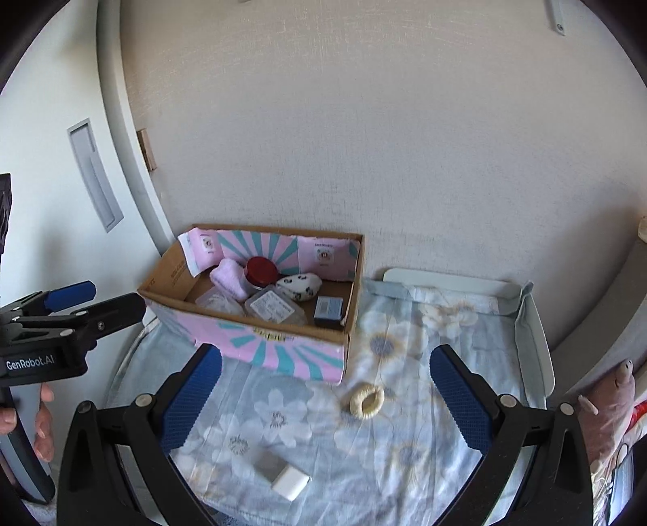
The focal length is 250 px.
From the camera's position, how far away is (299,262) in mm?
373

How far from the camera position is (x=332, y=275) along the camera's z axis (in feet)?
1.245

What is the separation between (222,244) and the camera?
381 mm

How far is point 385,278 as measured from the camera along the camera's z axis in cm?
37.4

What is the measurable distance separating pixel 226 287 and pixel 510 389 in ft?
1.432

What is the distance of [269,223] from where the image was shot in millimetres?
348

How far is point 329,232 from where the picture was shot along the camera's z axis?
1.114 ft

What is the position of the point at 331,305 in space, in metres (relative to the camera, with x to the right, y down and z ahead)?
(0.005, 0.041, 0.324)

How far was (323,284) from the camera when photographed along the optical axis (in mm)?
384

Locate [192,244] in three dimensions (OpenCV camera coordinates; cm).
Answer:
(-23.2, -5.1, 38.3)

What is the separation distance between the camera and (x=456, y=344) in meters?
0.311

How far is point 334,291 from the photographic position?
0.376 meters

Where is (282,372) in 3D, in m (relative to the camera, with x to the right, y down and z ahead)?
(-0.059, 0.130, 0.308)
